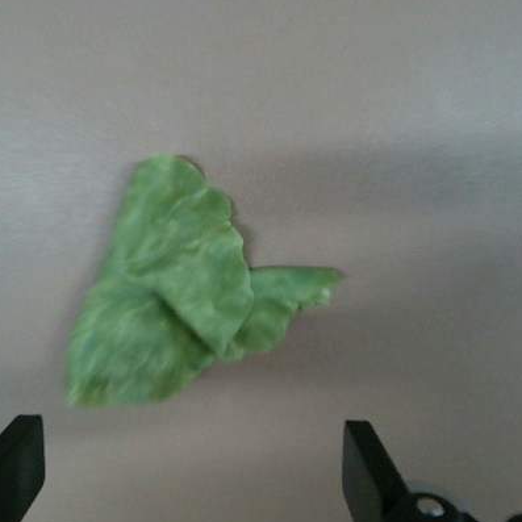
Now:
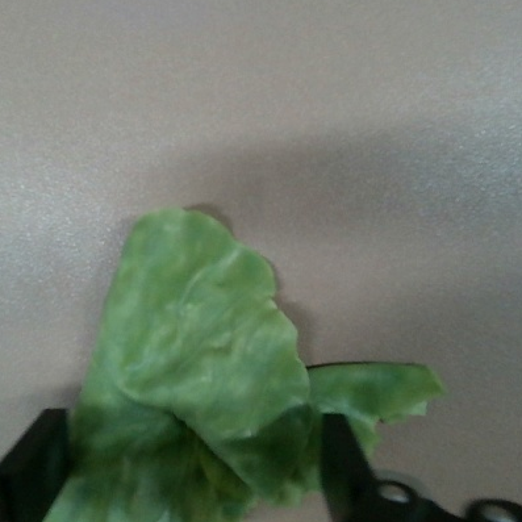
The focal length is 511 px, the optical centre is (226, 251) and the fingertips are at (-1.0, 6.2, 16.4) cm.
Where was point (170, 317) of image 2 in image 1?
[159, 228]
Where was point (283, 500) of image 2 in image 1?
[229, 353]
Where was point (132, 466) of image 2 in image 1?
[126, 326]
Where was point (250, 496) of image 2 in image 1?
[207, 347]
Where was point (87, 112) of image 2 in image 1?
[105, 85]
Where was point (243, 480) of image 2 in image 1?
[202, 339]
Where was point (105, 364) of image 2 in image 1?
[115, 256]
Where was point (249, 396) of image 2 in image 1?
[208, 281]
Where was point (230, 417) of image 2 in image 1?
[195, 295]
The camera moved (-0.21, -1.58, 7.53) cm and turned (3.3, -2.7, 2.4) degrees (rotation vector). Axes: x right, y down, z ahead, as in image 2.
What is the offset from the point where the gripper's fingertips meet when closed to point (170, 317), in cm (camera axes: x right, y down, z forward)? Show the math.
Match in image 1: (159, 228)
Lens distortion: small
With the camera's turn undone = (159, 228) rotated by (-3.3, 2.7, -2.4) degrees = (183, 260)
Parallax in y = 260 - 317 = -57 px
Pixels from centre = 260 - 251 = 9 px
Depth = (focal length * move down - pixels from centre * move ahead) / parallax = (511 * (-1.58) - 9 * 7.53) / (-57) = (-807.38 - 67.77) / (-57) = -875.15 / (-57) = 15.4 cm
Right of the camera = (x - centre x) * depth / focal length = (170 - 226) * 15.4 / 511 = -1.7 cm
Down from the camera = (y - centre y) * depth / focal length = (317 - 251) * 15.4 / 511 = 2.0 cm
From the fingertips = (right, down, depth) - fingertips = (-1.7, 2.0, 15.4) - (-1.0, 6.2, 16.4) = (-0.7, -4.2, -1.0) cm
Between the fingers? no
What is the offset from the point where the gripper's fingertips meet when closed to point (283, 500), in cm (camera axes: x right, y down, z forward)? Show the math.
Match in image 1: (229, 353)
Lens distortion: small
With the camera's turn undone = (229, 353) rotated by (-3.3, 2.7, -2.4) degrees = (258, 383)
Parallax in y = 383 - 500 = -117 px
Pixels from centre = 383 - 251 = 132 px
Depth = (focal length * move down - pixels from centre * move ahead) / parallax = (511 * (-1.58) - 132 * 7.53) / (-117) = (-807.38 - 993.96) / (-117) = -1801.34 / (-117) = 15.4 cm
Right of the camera = (x - centre x) * depth / focal length = (283 - 226) * 15.4 / 511 = 1.7 cm
Down from the camera = (y - centre y) * depth / focal length = (500 - 251) * 15.4 / 511 = 7.5 cm
From the fingertips = (right, down, depth) - fingertips = (1.7, 7.5, 15.4) - (-1.0, 6.2, 16.4) = (2.7, 1.3, -1.0) cm
Between the fingers? maybe
